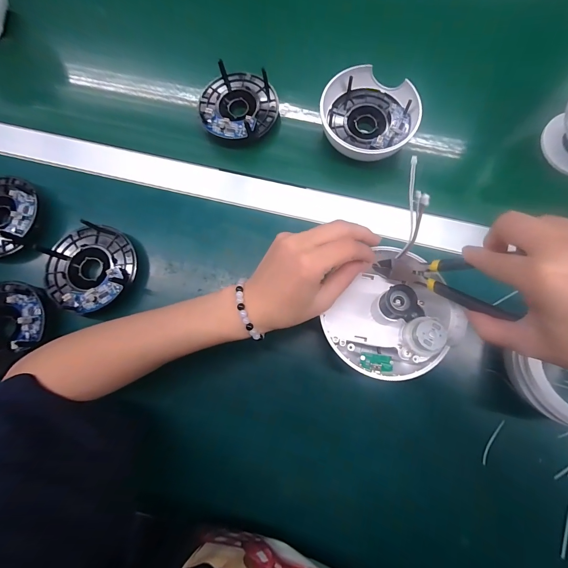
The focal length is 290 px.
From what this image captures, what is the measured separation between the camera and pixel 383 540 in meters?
0.306

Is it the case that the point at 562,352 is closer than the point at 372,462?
Yes

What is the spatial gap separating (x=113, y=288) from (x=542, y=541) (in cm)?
51.2

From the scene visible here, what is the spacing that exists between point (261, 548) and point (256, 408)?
12.7 cm

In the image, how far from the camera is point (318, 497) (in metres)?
0.335

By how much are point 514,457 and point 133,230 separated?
19.79 inches

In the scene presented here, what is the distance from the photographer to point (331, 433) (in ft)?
1.170

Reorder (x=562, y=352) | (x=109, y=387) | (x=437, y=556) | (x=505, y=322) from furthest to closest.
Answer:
(x=437, y=556)
(x=109, y=387)
(x=505, y=322)
(x=562, y=352)

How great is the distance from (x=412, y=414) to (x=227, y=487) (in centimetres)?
22.1

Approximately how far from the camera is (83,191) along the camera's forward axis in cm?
40.1

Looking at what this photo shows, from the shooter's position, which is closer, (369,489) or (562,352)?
(562,352)

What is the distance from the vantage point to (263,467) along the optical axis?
0.339m

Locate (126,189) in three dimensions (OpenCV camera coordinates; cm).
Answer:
(-20.2, -12.4, 39.0)

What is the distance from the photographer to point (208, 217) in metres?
0.378

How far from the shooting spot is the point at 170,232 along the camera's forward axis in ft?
1.236

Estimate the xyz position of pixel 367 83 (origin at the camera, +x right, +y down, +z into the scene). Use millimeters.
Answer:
(109, -259, 363)

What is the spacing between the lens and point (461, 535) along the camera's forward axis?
28.7 cm

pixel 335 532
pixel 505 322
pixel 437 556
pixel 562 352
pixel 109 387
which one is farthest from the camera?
pixel 335 532

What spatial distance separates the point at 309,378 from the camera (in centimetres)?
36.7

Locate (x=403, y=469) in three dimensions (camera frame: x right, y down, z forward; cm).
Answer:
(13.7, 20.9, 32.6)

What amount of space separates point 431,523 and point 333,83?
506 mm

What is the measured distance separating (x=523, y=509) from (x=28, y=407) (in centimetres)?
44.9

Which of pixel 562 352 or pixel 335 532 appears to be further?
pixel 335 532
